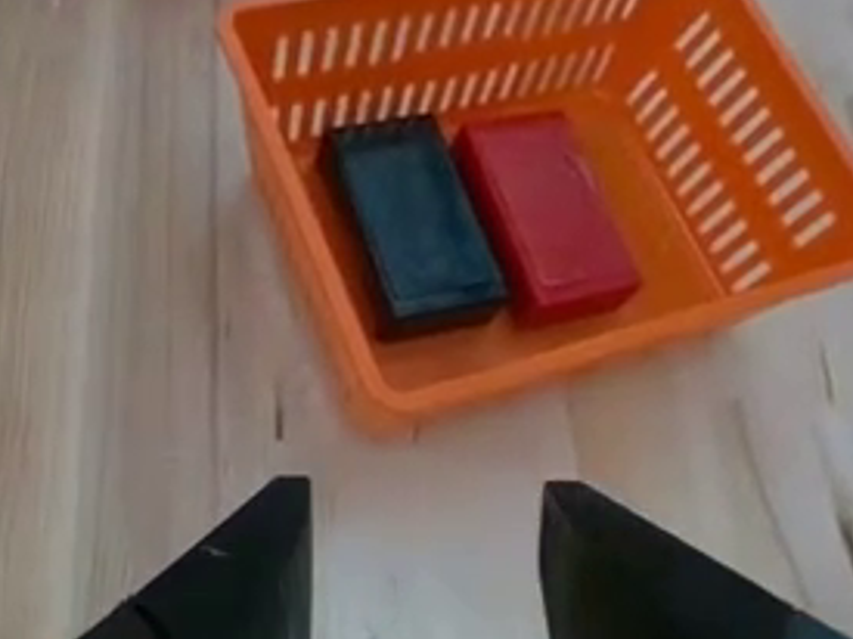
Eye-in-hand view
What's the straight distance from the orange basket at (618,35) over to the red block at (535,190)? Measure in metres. 0.064
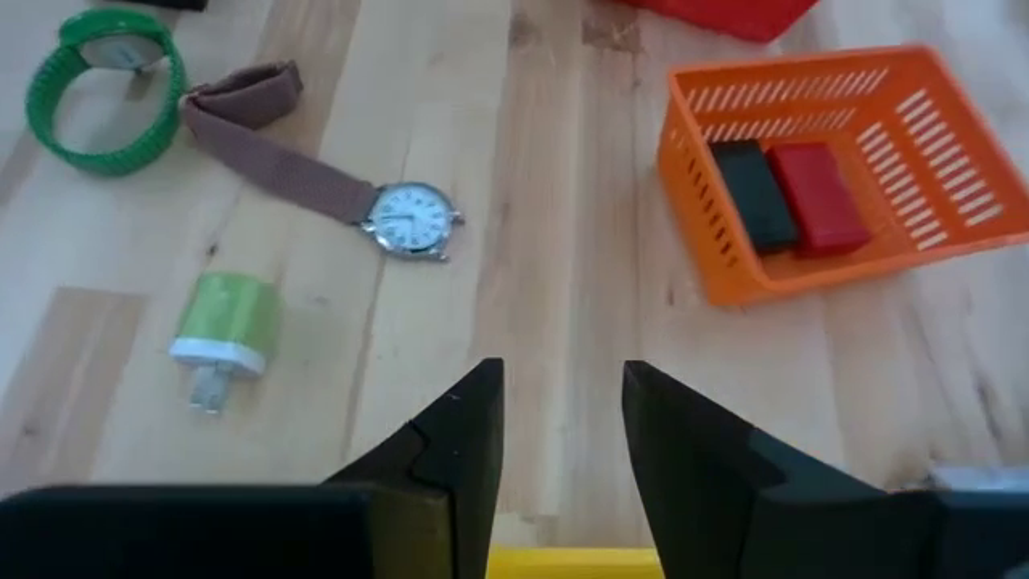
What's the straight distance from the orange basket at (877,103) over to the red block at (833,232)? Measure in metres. 0.088
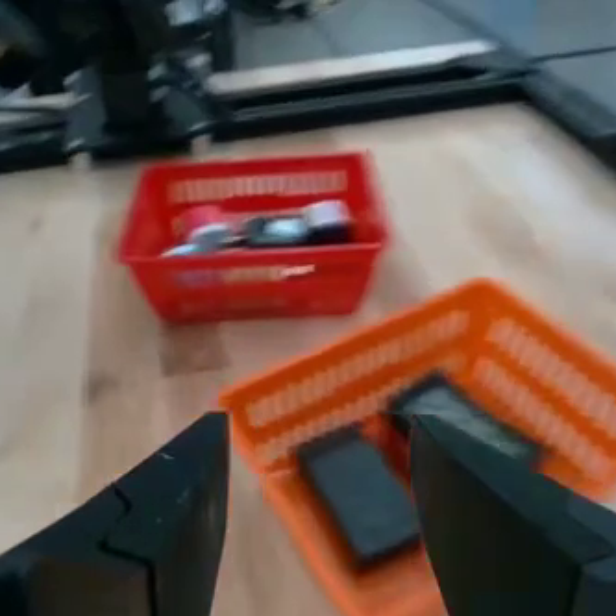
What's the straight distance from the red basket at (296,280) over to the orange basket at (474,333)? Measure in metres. 0.101
